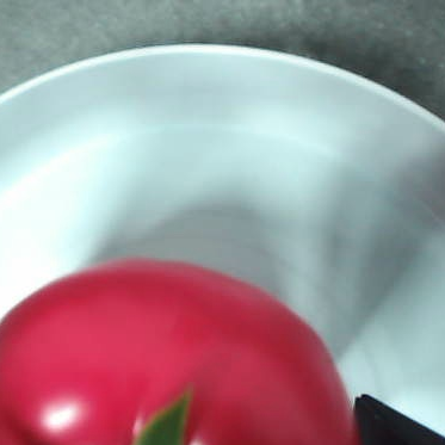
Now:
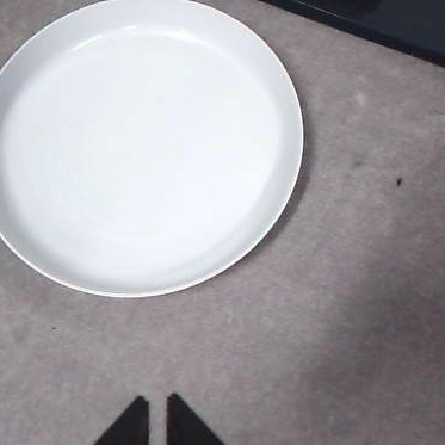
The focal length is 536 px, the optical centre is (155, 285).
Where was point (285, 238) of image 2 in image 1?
out of view
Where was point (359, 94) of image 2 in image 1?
out of view
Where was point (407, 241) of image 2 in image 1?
out of view
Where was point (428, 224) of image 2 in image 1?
out of view
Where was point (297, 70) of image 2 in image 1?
out of view
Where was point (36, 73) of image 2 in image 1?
out of view
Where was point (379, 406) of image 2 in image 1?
out of view
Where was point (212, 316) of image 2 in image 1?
out of view
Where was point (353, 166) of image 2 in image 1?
out of view
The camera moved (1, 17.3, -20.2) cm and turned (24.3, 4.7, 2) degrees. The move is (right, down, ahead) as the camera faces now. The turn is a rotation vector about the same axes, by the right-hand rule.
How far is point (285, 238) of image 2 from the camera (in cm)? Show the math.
In image 1: out of view, so can't triangulate
Depth by eye: about 29.9 cm
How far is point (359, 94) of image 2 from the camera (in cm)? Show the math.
In image 1: out of view, so can't triangulate
Depth by eye: about 31.7 cm
